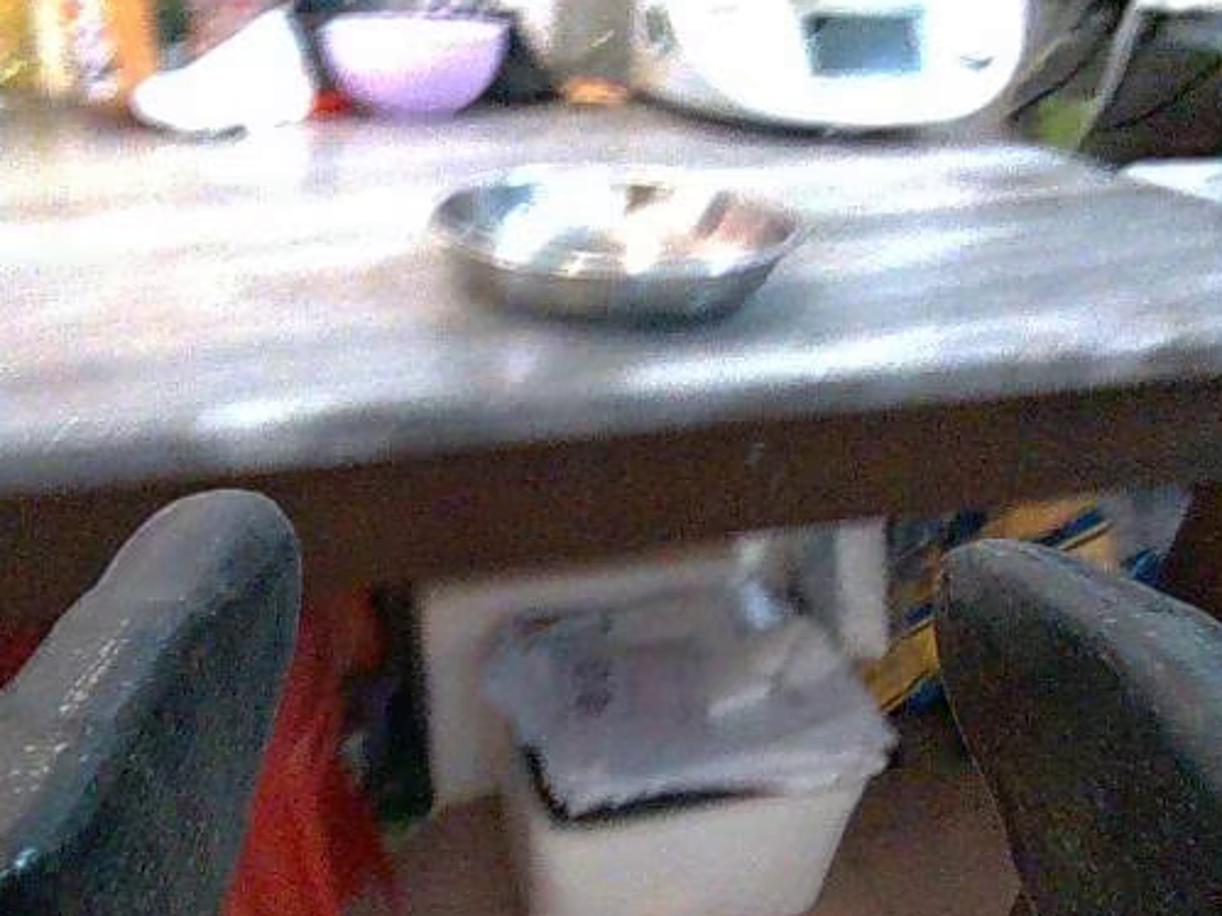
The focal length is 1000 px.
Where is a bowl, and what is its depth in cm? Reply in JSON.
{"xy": [593, 243], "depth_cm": 46.6}
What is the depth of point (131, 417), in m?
0.33
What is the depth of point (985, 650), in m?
0.09
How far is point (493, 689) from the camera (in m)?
0.88
